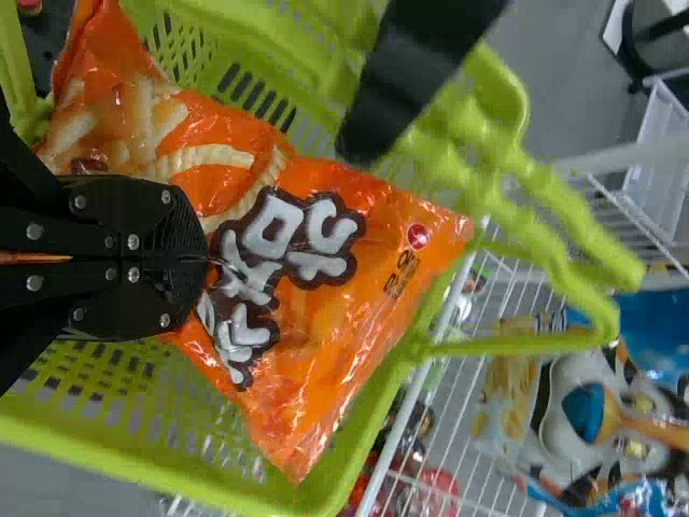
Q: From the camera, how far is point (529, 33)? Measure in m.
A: 1.49
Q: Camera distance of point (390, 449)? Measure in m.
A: 0.42
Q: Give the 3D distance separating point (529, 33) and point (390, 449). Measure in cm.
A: 157
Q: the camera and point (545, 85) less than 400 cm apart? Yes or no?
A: yes
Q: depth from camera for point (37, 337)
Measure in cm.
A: 11
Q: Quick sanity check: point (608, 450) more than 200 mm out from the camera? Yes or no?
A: yes
